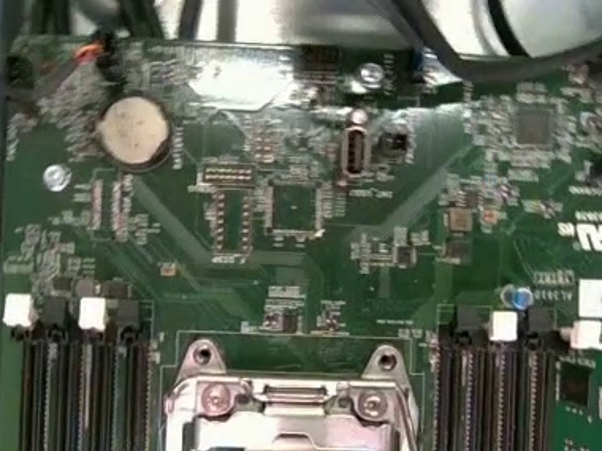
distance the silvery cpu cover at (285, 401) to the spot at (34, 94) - 11.7 cm.
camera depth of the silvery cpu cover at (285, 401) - 18.2 cm.
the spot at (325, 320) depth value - 19.0 cm.
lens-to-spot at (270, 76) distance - 19.7 cm.
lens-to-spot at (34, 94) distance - 18.6 cm.
